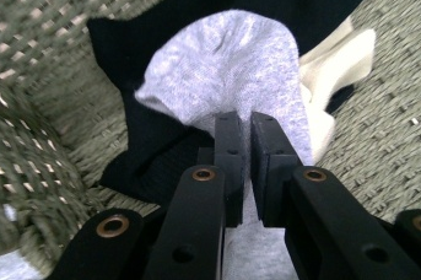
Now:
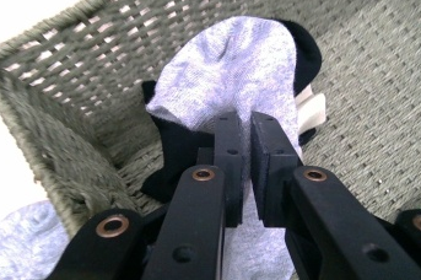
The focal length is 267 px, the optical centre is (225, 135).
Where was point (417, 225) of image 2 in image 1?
on the gripper
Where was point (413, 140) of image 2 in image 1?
out of view
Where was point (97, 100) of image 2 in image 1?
[13, 51]
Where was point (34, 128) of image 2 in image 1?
out of view
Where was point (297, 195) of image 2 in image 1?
on the gripper
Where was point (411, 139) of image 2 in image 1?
out of view
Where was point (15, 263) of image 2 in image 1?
out of view
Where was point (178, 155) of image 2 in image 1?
[147, 133]
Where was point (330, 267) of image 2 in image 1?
on the gripper
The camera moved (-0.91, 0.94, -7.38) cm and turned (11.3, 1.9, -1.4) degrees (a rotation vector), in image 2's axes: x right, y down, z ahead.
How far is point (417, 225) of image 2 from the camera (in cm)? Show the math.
Match in image 1: it moves with the camera, so can't triangulate
Depth ~ 6.0 cm
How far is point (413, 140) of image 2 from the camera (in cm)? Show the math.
Match in image 1: out of view, so can't triangulate
Depth ~ 24.3 cm
